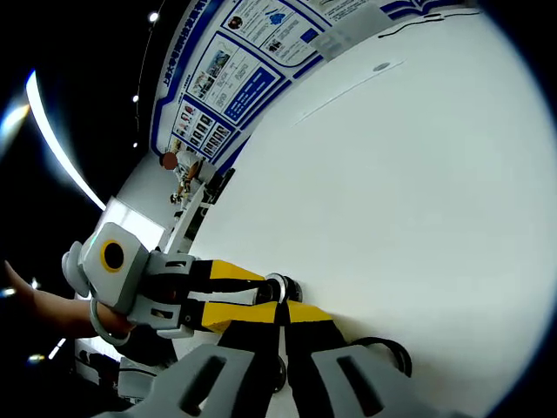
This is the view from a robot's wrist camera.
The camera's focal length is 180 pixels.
Find which of the spot at pixel (342, 192) and the spot at pixel (224, 320) lies farther from the camera. Tell me briefly.

The spot at pixel (342, 192) is more distant.

Give me the depth of the spot at pixel (299, 252). Tell me briefly.

Roughly 0.165 m from the viewpoint.

How much is the distance from the spot at pixel (182, 93) to the spot at pixel (343, 253)? Tell me briefly.

About 3.168 m apart.

Depth estimate for the spot at pixel (335, 152), please. Tell me briefly.

Estimated at 0.205 m.

How far off is the spot at pixel (299, 252) from the spot at pixel (224, 320)? Tell me briefly.

0.089 m or so.

Range to the spot at pixel (182, 93)? Tell me briefly.

Depth: 2.087 m.

